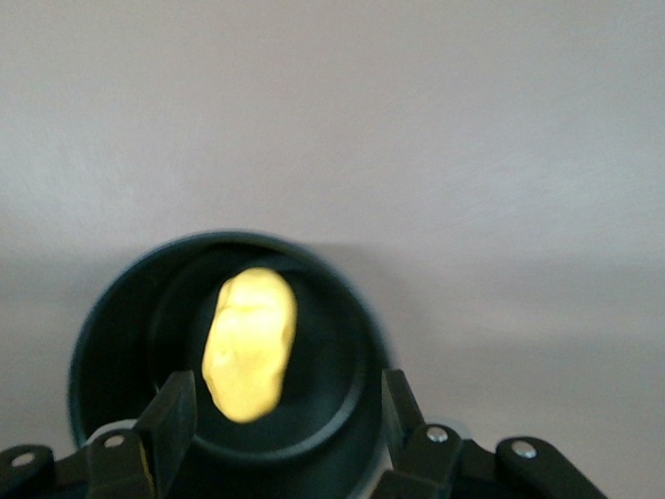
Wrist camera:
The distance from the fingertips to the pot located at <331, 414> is 6.2 in.
